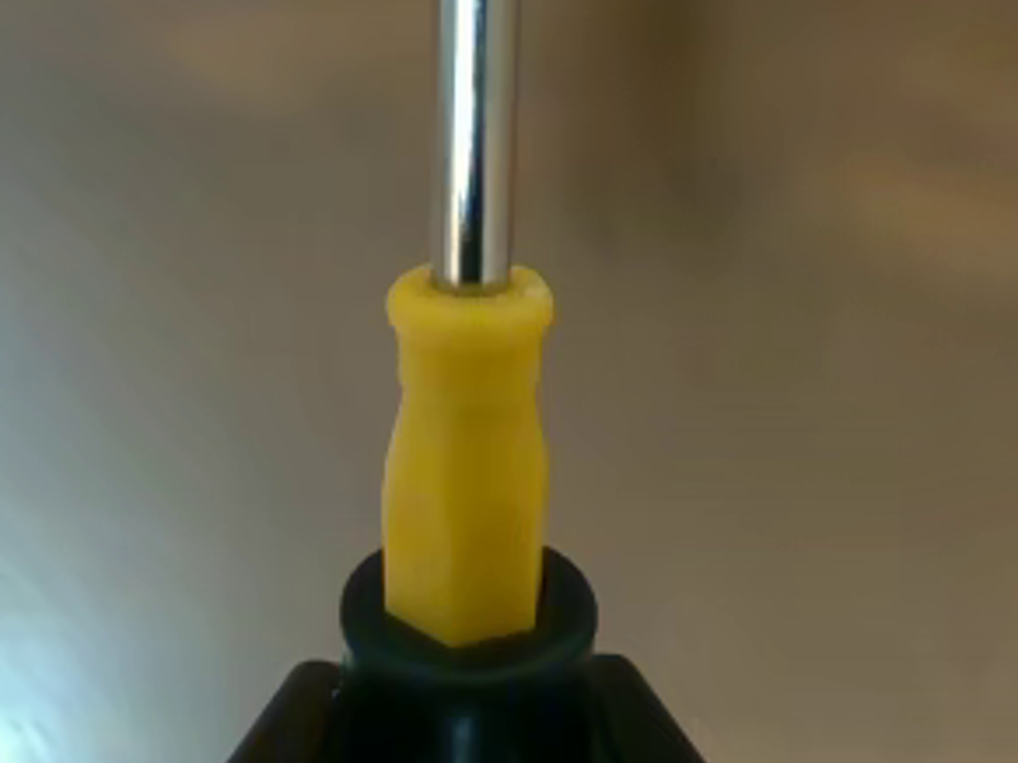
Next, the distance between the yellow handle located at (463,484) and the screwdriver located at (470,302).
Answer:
0.013 m
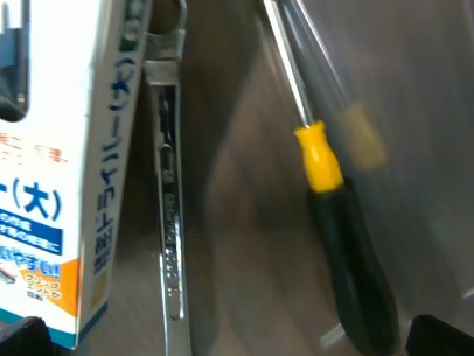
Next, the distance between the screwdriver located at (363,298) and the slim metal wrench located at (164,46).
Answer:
0.122 m
